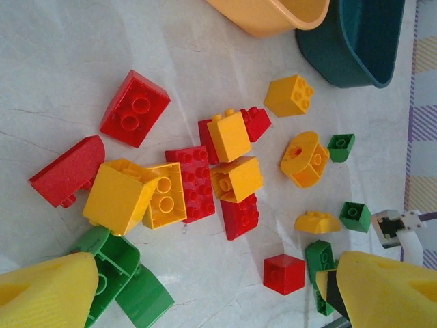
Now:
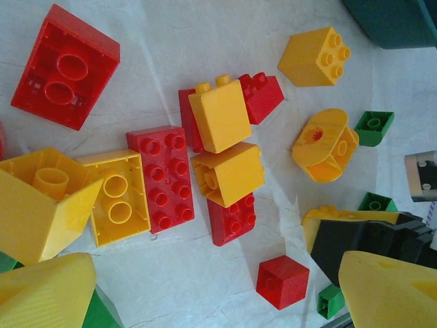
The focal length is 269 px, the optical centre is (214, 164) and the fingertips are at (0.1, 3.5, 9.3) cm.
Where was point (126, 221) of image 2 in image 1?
[170, 211]
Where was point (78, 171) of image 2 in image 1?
[144, 172]
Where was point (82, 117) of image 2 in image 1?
[141, 138]
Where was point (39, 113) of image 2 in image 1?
[115, 137]
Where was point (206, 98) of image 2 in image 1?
[220, 123]
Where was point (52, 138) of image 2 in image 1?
[121, 153]
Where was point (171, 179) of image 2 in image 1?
[199, 182]
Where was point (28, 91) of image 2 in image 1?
[111, 122]
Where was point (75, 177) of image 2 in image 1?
[143, 175]
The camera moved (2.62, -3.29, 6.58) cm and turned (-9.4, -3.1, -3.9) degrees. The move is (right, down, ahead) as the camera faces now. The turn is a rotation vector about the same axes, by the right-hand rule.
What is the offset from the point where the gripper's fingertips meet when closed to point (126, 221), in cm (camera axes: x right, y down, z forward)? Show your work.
Match in image 1: (170, 211)
Lens distortion: small
Without the rotation = (170, 211) rotated by (9.4, 3.1, 3.9) degrees = (184, 164)
Shift in x = 184 - 126 = 58 px
Pixels from centre = 184 - 214 = -30 px
Depth = (focal length * move right - pixels from centre * move ahead) / shift = (269 * 2.62 - (-30) * 6.58) / 58 = (704.78 - (-197.4)) / 58 = 902.18 / 58 = 15.6 cm
Right of the camera = (x - centre x) * depth / focal length = (126 - 214) * 15.6 / 269 = -5.1 cm
Down from the camera = (y - centre y) * depth / focal length = (221 - 164) * 15.6 / 269 = 3.3 cm
Offset = (right, down, depth) - fingertips = (-5.1, 3.3, 15.6) - (0.1, 3.5, 9.3) = (-5.2, -0.2, 6.3) cm
Would the fingertips close on that exact spot? no
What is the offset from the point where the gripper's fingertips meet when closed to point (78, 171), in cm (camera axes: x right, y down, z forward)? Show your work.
Match in image 1: (144, 172)
Lens distortion: small
Without the rotation = (144, 172) rotated by (9.4, 3.1, 3.9) degrees = (160, 124)
Shift in x = 160 - 78 = 82 px
Pixels from centre = 160 - 214 = -54 px
Depth = (focal length * move right - pixels from centre * move ahead) / shift = (269 * 2.62 - (-54) * 6.58) / 82 = (704.78 - (-355.32)) / 82 = 1060.1 / 82 = 12.9 cm
Right of the camera = (x - centre x) * depth / focal length = (78 - 214) * 12.9 / 269 = -6.5 cm
Down from the camera = (y - centre y) * depth / focal length = (171 - 164) * 12.9 / 269 = 0.3 cm
Offset = (right, down, depth) - fingertips = (-6.5, 0.3, 12.9) - (0.1, 3.5, 9.3) = (-6.6, -3.2, 3.6) cm
Would the fingertips close on that exact spot? no
